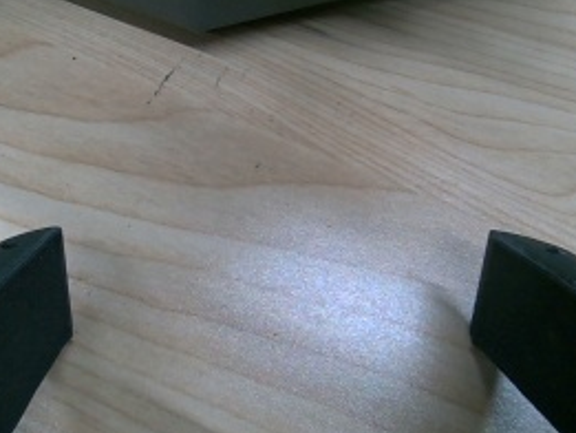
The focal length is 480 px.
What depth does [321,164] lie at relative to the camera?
0.303 ft

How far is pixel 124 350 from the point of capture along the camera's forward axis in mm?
71

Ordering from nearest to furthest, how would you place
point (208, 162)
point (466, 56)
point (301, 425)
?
point (301, 425), point (208, 162), point (466, 56)

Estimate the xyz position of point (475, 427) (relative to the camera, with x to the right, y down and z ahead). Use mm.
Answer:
(27, 30, 72)

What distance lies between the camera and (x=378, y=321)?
78 millimetres

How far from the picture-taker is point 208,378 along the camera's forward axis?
7.1cm

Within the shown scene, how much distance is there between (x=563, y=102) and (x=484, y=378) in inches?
2.50

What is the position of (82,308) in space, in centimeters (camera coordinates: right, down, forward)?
(-3.3, 1.5, 7.3)

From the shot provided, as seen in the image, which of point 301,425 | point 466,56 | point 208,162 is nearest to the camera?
point 301,425

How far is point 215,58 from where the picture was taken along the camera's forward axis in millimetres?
103

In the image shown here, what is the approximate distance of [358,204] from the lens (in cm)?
8.9

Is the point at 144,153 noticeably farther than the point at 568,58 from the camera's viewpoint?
No

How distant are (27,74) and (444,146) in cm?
8.7

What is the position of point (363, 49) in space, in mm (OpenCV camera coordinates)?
(16, -37, 109)

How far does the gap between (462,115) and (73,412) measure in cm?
9.0

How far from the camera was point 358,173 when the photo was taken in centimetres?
9.2

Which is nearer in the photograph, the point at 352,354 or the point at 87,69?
the point at 352,354

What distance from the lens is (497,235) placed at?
68 mm

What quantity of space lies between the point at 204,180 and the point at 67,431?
4.7 centimetres

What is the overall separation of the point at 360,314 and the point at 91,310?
0.043 m

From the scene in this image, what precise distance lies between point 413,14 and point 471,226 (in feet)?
0.183

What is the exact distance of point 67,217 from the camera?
8.0 cm

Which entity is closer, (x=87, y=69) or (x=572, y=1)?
(x=87, y=69)
